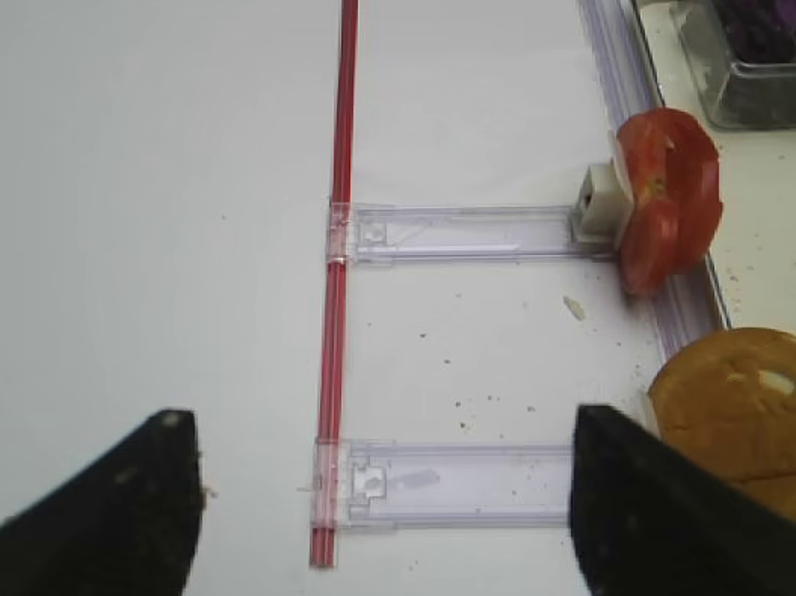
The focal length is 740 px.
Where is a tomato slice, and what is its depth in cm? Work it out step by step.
Pixel: (669, 153)
Edge pixels: (669, 109), (673, 272)
Span in the image = √((673 - 669)² + (272 - 109)²) = 163 px
Actual span ≈ 8.3 cm
Distance from the camera = focal length · actual span / span in the image = 740 · 8.3 / 163 = 37.7 cm
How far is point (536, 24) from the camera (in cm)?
49.8
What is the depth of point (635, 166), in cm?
36.2
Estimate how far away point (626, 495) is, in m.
0.09
